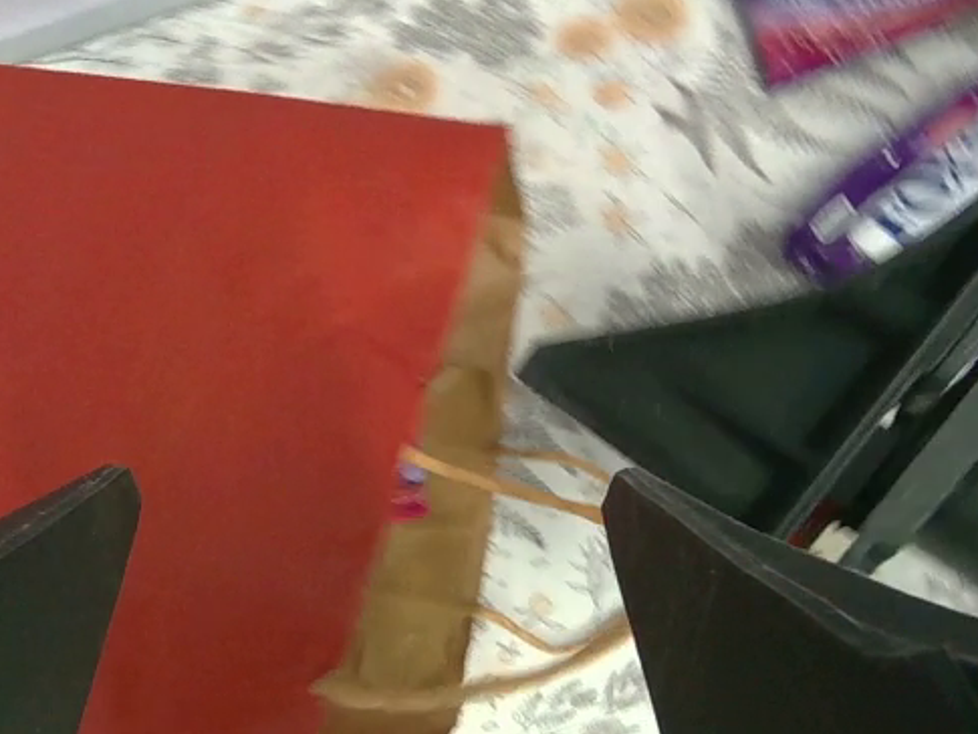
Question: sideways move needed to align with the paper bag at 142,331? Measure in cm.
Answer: left 7.4 cm

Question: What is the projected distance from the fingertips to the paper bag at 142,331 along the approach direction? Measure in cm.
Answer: 9.2 cm

